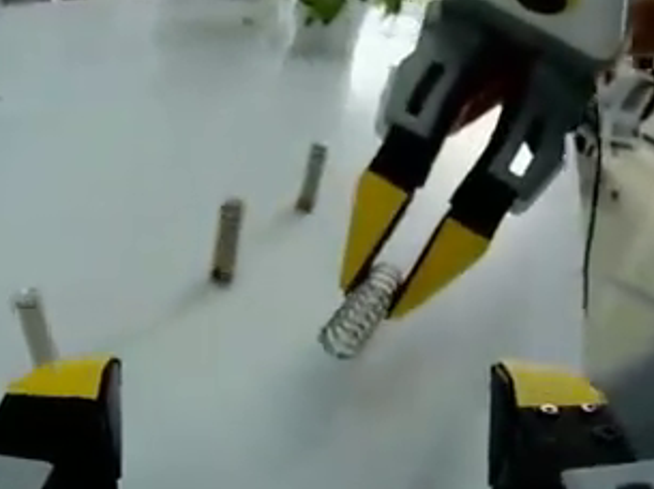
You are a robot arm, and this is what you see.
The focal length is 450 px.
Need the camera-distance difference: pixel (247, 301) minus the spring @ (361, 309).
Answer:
9 centimeters behind.
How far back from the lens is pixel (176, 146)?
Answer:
Maybe 40 centimeters.
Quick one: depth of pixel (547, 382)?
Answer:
I'd estimate 10 centimeters.
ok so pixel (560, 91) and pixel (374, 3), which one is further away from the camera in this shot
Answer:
Probably pixel (374, 3).
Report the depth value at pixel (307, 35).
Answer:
About 80 centimeters from the camera.
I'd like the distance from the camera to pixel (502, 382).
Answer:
Somewhere near 11 centimeters.
